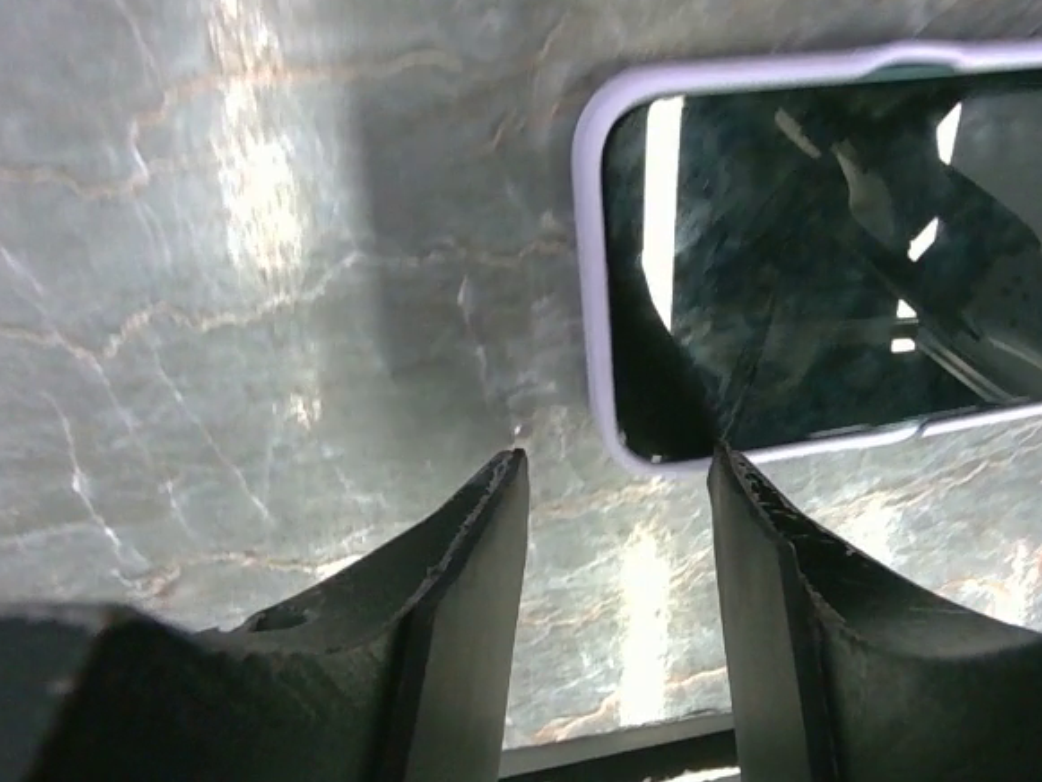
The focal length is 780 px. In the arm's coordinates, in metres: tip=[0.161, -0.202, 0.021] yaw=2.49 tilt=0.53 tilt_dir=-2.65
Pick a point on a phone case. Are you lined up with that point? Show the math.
Phone case: pixel (836, 67)
Spot straight below the gripper: (615, 460)
Gap right in the image ≈ 0.038 m
Gap up in the image ≈ 0.072 m
Image right, in the arm's axes = (cos(yaw), sin(yaw)) = (cos(2.49), sin(2.49)) = (-0.795, 0.606)
Image up, in the arm's axes = (-sin(yaw), cos(yaw)) = (-0.606, -0.795)
Move = gap right * image right + gap up * image up = 0.038 * (-0.795, 0.606) + 0.072 * (-0.606, -0.795) = (-0.074, -0.034) m
Target = tip + move = (0.161, -0.202) + (-0.074, -0.034) = (0.087, -0.236) m
Length of the move = sqrt((-0.074)^2 + (-0.034)^2) = 0.081 m
Lined up (within 0.02 m)? 0.081 >= 0.02, so no
